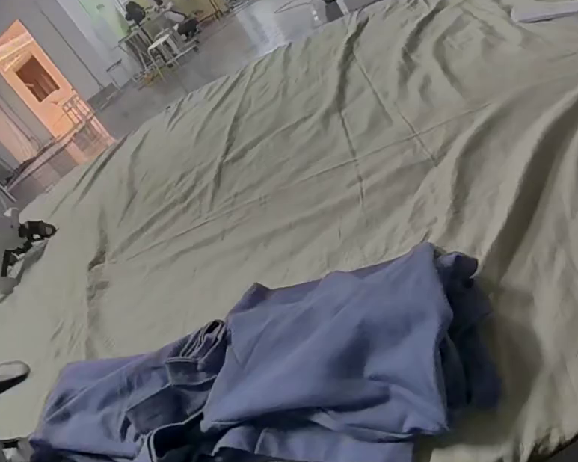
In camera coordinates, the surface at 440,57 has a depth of five hundred ninety-one millimetres.
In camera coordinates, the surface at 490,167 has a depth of three hundred seventy millimetres.
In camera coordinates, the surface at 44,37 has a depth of six thousand one hundred fifty-four millimetres.
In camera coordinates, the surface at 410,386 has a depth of two hundred thirteen millimetres.
